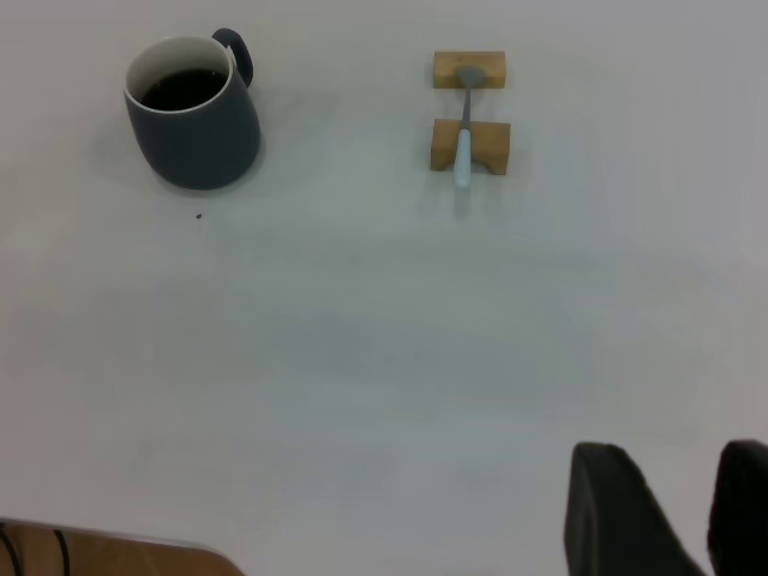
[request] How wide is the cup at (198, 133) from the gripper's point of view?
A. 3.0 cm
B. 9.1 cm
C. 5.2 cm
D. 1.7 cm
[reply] B
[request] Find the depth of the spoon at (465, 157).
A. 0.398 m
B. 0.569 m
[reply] B
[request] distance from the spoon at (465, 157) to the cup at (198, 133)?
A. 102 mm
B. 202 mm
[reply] B
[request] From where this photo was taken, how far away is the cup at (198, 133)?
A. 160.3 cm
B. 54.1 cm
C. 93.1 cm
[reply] B
